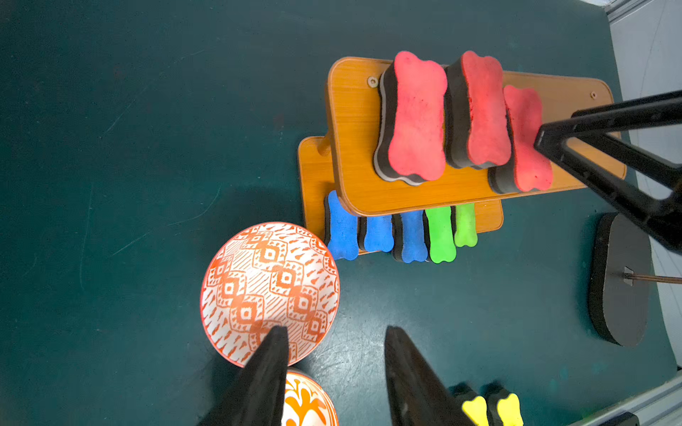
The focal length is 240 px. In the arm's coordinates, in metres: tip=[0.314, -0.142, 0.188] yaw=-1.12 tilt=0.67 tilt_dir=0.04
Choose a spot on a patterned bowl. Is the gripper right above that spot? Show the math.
Patterned bowl: at (271, 280)
Where the gripper would land: (289, 280)
Gap right in the picture ≈ -0.018 m
Gap up in the picture ≈ 0.001 m
Picture right, in the arm's axes = (cos(yaw), sin(yaw)) = (cos(-1.12), sin(-1.12)) = (0.436, -0.900)
Picture up, in the arm's axes = (-sin(yaw), cos(yaw)) = (0.900, 0.436)
Move = gap right · picture right + gap up · picture up = -0.018 · (0.436, -0.900) + 0.001 · (0.900, 0.436) = (-0.007, 0.017) m
Goal = tip + move = (0.314, -0.142) + (-0.007, 0.017) = (0.307, -0.125) m
Length of the move = √((-0.007)² + 0.017²) = 0.018 m
Lined up (within 0.02 m)? 0.018 < 0.02, so yes
